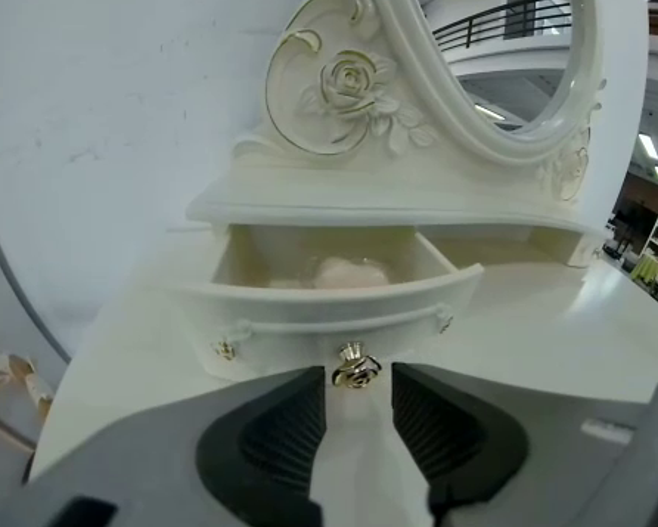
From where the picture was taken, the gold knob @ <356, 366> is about 10.1cm away.
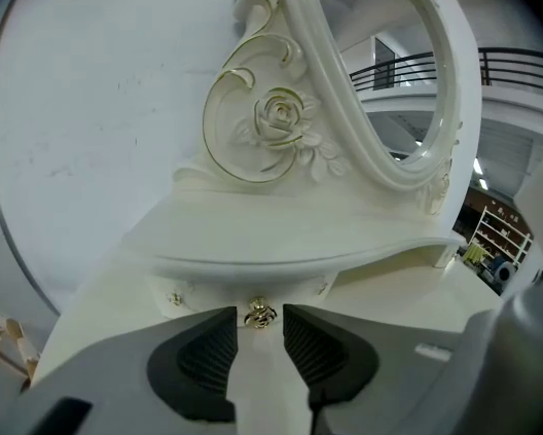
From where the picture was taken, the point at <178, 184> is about 16.8cm away.
